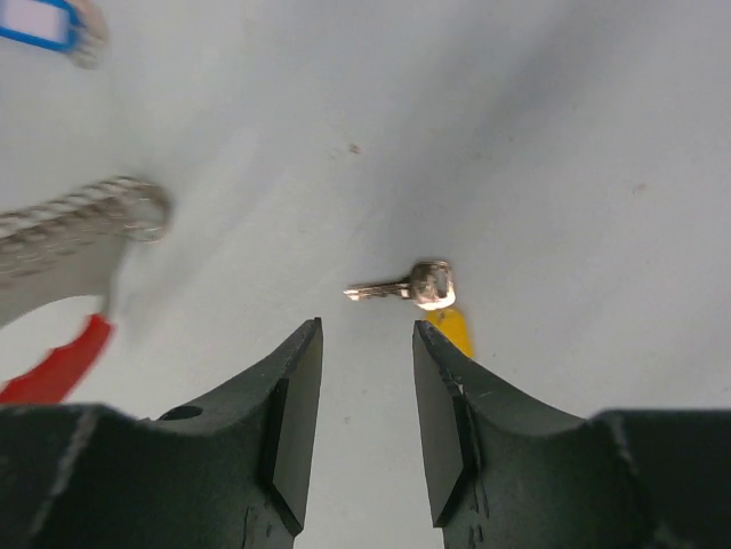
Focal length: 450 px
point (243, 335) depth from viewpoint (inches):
9
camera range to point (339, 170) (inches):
8
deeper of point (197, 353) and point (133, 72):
point (197, 353)
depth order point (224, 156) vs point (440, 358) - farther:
point (224, 156)
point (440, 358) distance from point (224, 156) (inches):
6
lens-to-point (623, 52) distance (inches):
8
